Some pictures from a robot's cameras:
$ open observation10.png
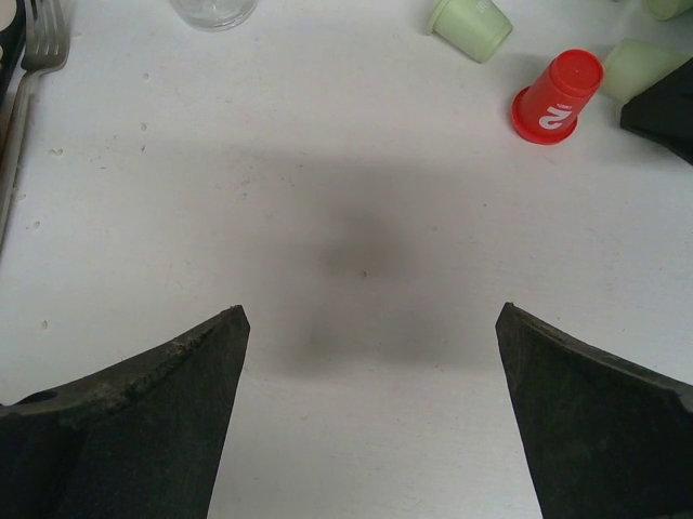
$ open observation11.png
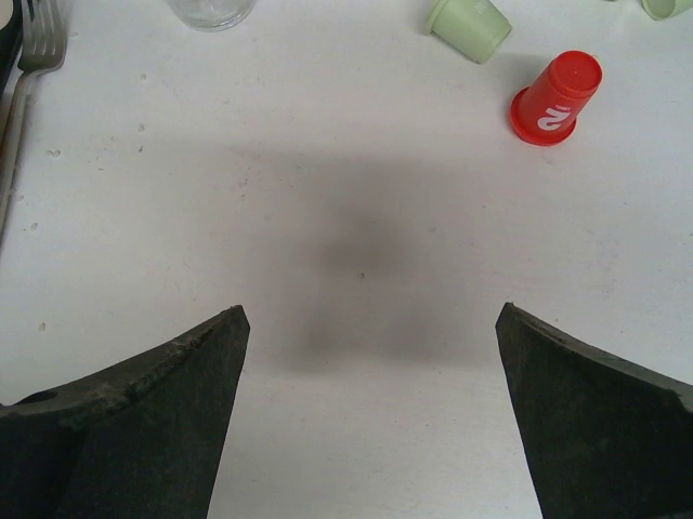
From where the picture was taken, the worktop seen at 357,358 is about 21.4 cm away.
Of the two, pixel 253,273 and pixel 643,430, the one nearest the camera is pixel 643,430.
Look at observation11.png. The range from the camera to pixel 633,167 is 23.1 cm.
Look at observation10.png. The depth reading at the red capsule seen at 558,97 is 20.4 cm.
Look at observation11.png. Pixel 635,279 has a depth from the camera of 21.7 cm.
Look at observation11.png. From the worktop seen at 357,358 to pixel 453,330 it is 5.0 cm.
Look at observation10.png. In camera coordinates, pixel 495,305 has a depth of 21.6 cm.
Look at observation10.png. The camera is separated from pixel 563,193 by 22.9 cm.
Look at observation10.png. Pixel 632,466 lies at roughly 7.4 cm from the camera.
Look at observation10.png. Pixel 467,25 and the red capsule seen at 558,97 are 6.8 cm apart.
